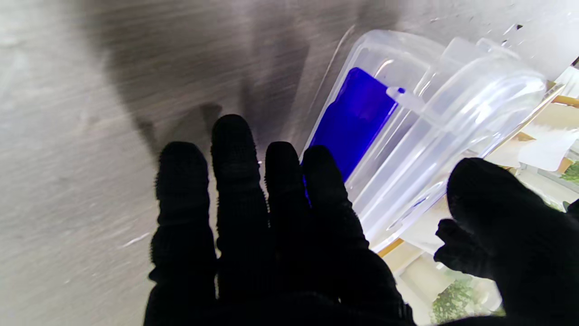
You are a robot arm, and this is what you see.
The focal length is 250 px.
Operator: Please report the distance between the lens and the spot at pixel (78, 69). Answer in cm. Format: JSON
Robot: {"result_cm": 7.4}
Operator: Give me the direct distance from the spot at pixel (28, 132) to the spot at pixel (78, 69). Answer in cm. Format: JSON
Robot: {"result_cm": 2.7}
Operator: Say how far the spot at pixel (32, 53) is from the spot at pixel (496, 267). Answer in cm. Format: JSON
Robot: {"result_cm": 14.6}
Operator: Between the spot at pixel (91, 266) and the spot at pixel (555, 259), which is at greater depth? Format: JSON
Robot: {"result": "spot at pixel (91, 266)"}
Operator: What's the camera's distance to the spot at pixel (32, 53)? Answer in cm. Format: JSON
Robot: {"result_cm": 6.6}
